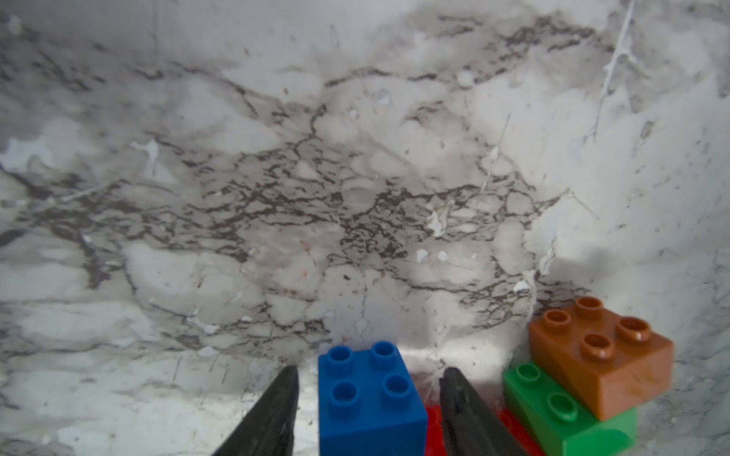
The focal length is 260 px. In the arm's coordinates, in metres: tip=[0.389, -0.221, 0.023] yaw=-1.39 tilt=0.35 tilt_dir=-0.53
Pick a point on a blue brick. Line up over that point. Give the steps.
Blue brick: at (367, 394)
Where the gripper would land: (368, 377)
Gap right in the image ~ -0.004 m
Gap up in the image ~ 0.006 m (measured in the arm's xy plane; from this camera angle, the point appears below the landing spot)
Image right, in the arm's axes = (cos(yaw), sin(yaw)) = (cos(-1.39), sin(-1.39)) = (0.180, -0.984)
Image up, in the arm's axes = (-sin(yaw), cos(yaw)) = (0.984, 0.180)
Move = gap right * image right + gap up * image up = -0.004 * (0.180, -0.984) + 0.006 * (0.984, 0.180) = (0.005, 0.005) m
New position = tip + move = (0.389, -0.221) + (0.005, 0.005) = (0.394, -0.216) m
Length of the move = sqrt(0.005**2 + 0.005**2) = 0.007 m
Lined up before the move (within 0.02 m)? 0.007 < 0.02, so yes
